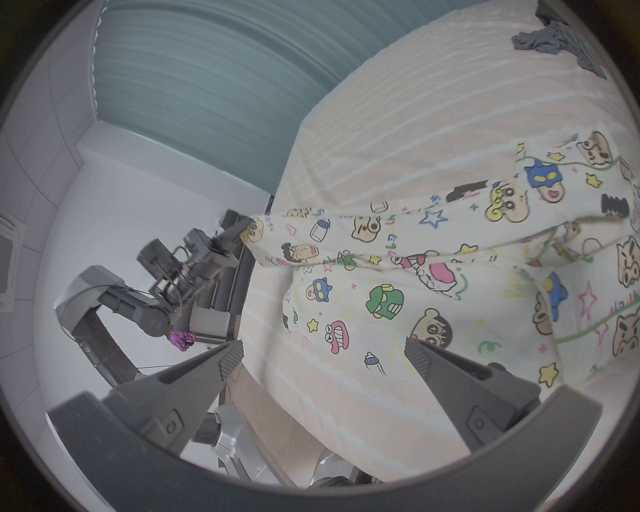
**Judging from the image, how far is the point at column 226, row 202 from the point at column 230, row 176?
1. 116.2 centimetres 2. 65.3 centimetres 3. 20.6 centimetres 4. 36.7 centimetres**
4. 36.7 centimetres

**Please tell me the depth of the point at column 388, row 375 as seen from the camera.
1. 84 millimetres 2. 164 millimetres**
2. 164 millimetres

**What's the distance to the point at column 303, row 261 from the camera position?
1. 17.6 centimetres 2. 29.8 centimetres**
2. 29.8 centimetres

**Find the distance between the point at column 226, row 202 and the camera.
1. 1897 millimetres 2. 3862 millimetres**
1. 1897 millimetres

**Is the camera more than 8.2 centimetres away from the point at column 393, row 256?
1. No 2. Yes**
2. Yes

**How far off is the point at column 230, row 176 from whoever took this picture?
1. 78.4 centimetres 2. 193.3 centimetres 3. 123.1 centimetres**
2. 193.3 centimetres

